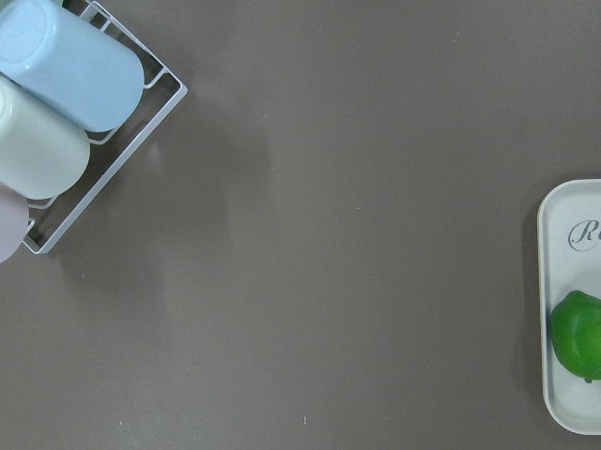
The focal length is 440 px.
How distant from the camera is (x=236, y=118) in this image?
1.404 ft

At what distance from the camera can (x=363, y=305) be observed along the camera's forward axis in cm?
41.2

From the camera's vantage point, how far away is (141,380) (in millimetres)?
438

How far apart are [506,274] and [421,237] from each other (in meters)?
0.083

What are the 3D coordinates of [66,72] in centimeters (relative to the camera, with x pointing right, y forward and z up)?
(-16.1, 30.0, 10.7)

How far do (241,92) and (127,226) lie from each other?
0.580ft

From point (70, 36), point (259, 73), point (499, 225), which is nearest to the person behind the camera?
point (70, 36)

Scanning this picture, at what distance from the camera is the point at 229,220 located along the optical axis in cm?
42.8

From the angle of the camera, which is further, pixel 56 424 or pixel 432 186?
pixel 56 424

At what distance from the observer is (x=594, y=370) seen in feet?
1.121

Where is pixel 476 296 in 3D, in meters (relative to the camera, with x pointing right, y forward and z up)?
(0.160, 0.399, -0.063)

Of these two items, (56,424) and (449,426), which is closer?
(449,426)

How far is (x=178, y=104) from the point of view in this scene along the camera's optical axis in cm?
43.5

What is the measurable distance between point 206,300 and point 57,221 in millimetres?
176

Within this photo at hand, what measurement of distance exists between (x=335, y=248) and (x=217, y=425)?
0.684ft

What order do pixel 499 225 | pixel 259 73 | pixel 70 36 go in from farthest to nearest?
pixel 259 73
pixel 499 225
pixel 70 36

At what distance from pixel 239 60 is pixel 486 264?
0.998 feet

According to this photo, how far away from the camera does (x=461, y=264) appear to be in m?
0.401

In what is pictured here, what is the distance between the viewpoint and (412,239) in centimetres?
40.7

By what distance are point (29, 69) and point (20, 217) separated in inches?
5.08

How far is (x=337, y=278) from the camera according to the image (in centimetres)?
41.5

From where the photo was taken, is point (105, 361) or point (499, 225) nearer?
point (499, 225)

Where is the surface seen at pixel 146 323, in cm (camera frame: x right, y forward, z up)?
(-15.4, 43.7, -9.7)
